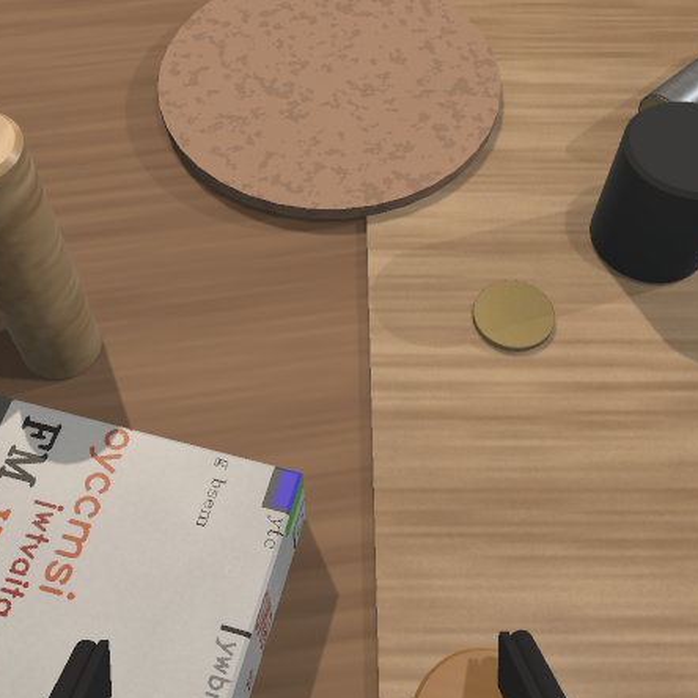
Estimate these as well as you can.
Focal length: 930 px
Does the coin at pixel (513, 316) lie on the left-hand or right-hand side of the gripper? Right.
Does the box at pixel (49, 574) lie on the left-hand or right-hand side of the gripper? Left.
Does the cylinder at pixel (11, 238) lie on the left-hand or right-hand side of the gripper? Left.
Does the cylinder at pixel (672, 191) lie on the left-hand or right-hand side of the gripper? Right.
Does the spot at (87, 472) lie on the left-hand or right-hand side of the gripper? Left.
How much more must the gripper move forward for its fingers to be level with the coin at pixel (513, 316) in meters? 0.087 metres.
What's the horizontal offset of the coaster at pixel (329, 101) from the tool tip in this view in meters? Right: 0.008 metres.
